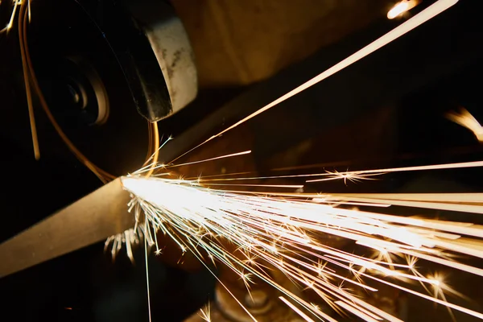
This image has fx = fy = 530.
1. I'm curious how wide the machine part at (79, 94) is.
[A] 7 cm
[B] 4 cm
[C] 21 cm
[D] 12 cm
B
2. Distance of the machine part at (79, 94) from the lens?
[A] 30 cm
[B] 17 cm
A
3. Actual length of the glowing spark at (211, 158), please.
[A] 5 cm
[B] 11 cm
A
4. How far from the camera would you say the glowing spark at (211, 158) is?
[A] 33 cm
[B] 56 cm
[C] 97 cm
A
